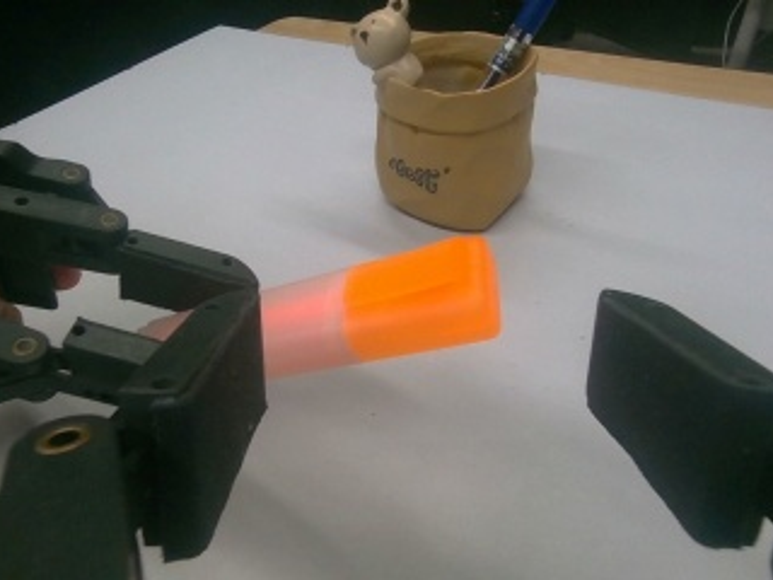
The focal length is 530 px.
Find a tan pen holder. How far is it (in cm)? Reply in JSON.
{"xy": [452, 126], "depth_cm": 23.5}
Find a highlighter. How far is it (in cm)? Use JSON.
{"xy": [409, 303], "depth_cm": 12.1}
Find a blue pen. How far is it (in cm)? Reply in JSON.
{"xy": [503, 66], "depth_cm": 24.8}
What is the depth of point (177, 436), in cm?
6.5
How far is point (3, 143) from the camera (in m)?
0.16
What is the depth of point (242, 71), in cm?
49.6
